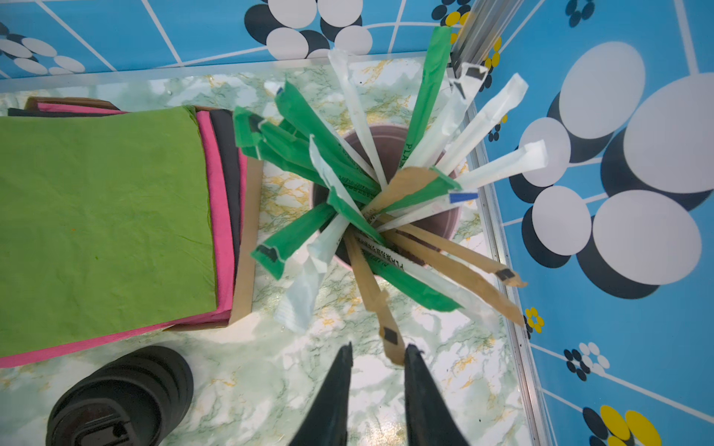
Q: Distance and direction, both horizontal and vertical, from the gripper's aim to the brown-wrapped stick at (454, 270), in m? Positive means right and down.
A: (0.042, -0.005)
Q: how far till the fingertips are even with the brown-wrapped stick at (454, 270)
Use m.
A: 0.043
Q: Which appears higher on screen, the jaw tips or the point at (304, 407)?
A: the jaw tips
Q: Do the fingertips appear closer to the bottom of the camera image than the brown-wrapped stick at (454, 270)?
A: yes
